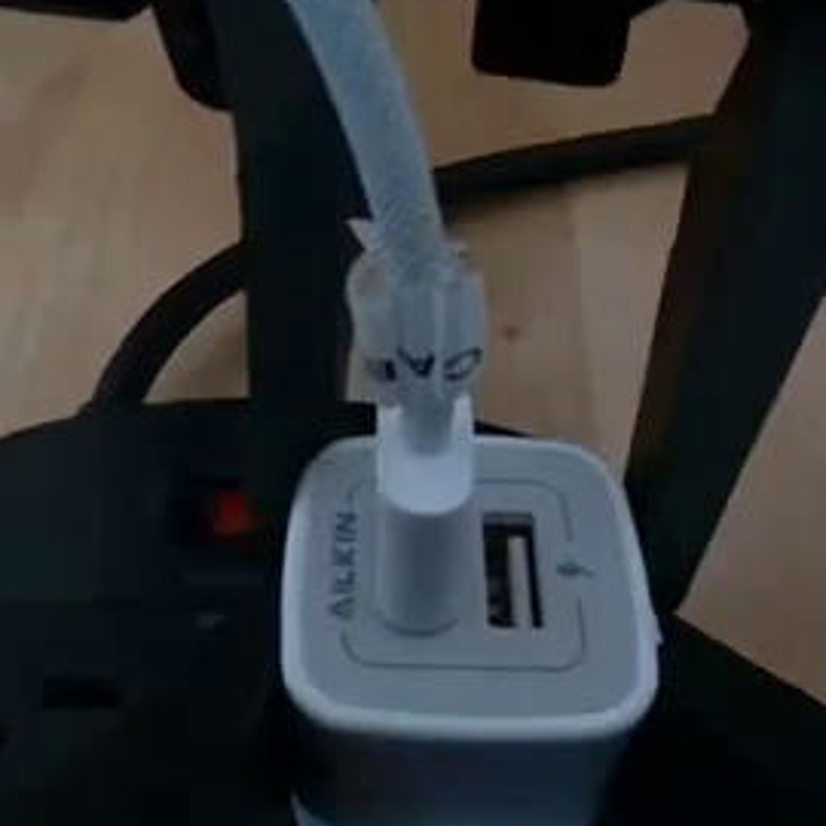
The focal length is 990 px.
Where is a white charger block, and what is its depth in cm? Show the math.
Location: (469, 717)
Opposite edges: (282, 660), (656, 660)
Apparent span = 656 - 282 = 374 px
Real span ~ 3.1 cm
Distance = focal length * real span / apparent span = 990 * 3.1 / 374 = 8.2 cm
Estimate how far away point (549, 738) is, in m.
0.079
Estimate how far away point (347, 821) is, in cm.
9.1
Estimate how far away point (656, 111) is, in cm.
25.5
